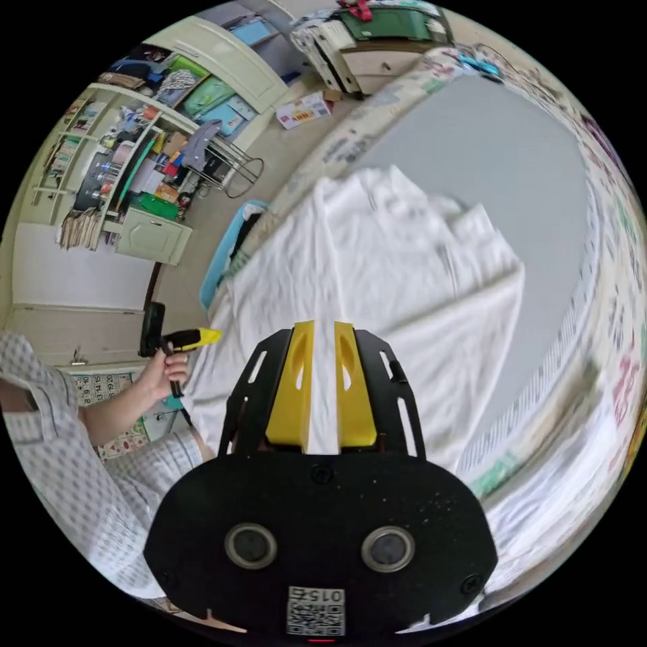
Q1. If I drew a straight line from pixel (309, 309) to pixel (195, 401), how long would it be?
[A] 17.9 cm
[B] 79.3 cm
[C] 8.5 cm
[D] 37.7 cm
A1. [D] 37.7 cm

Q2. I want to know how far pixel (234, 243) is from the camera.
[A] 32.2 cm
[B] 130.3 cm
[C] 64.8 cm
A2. [C] 64.8 cm

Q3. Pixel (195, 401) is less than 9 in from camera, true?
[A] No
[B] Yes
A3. [A] No

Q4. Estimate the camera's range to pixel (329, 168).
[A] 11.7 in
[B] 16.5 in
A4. [A] 11.7 in

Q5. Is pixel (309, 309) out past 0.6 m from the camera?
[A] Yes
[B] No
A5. [B] No

